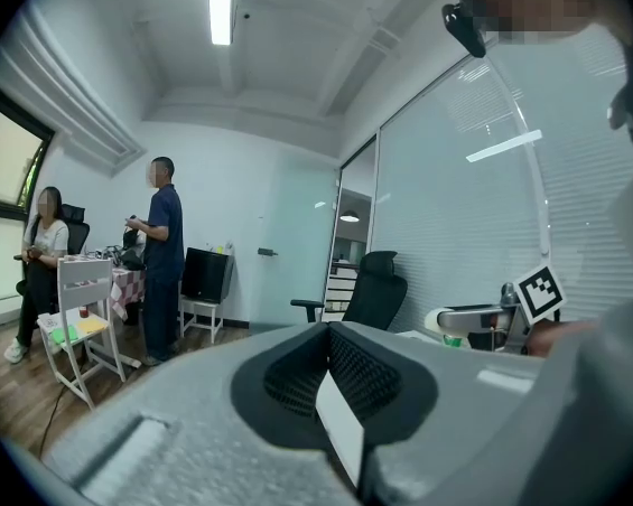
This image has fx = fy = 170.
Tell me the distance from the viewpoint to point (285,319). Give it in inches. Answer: 82.3
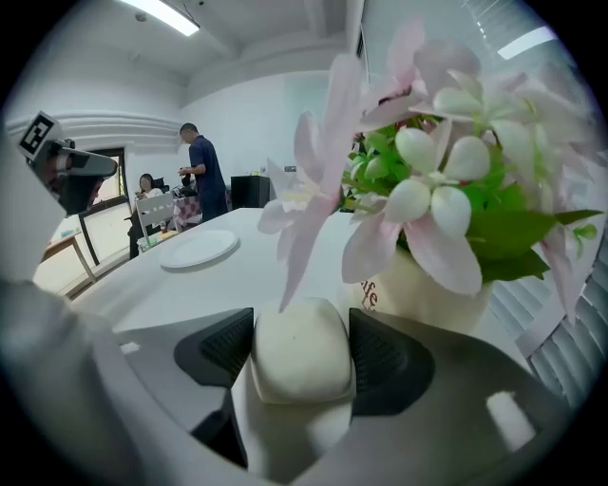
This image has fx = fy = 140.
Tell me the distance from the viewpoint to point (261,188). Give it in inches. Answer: 72.2
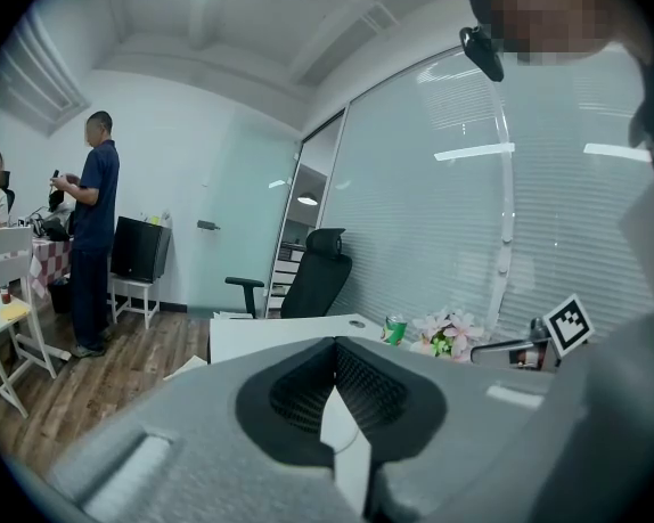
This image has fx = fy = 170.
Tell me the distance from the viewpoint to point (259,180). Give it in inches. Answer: 70.5
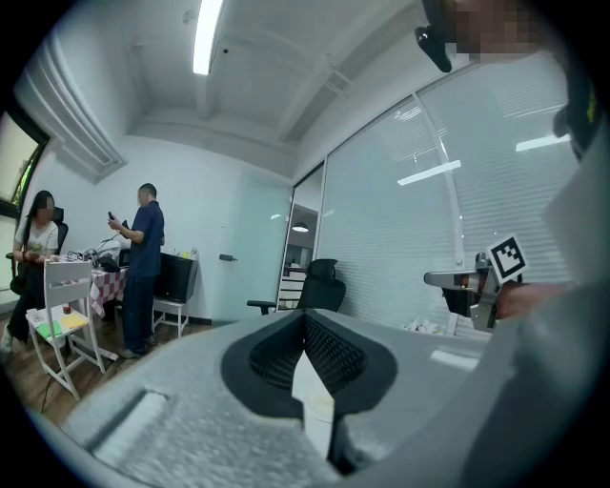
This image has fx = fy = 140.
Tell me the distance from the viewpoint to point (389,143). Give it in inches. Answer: 33.4
